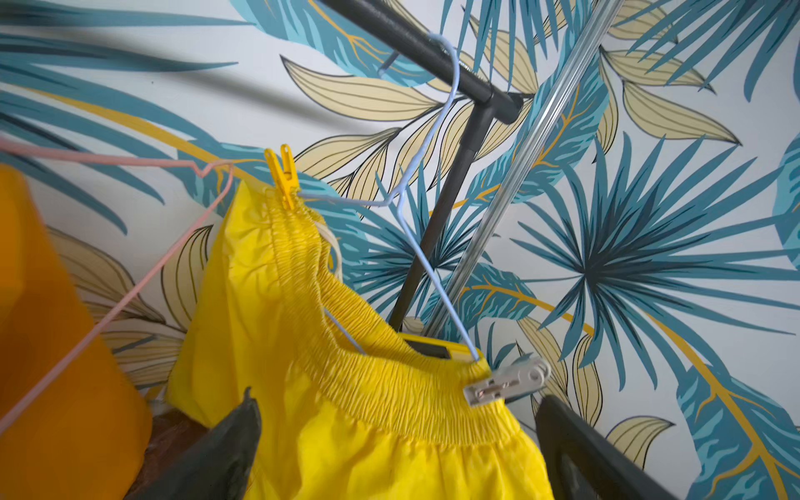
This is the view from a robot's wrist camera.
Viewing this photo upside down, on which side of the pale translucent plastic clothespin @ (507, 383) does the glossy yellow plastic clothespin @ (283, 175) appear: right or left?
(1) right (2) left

(1)

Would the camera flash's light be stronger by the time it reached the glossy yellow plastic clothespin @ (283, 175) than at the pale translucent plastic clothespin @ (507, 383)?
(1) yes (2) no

(2)

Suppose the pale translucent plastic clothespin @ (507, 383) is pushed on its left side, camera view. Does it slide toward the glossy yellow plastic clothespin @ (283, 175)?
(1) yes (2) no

(2)

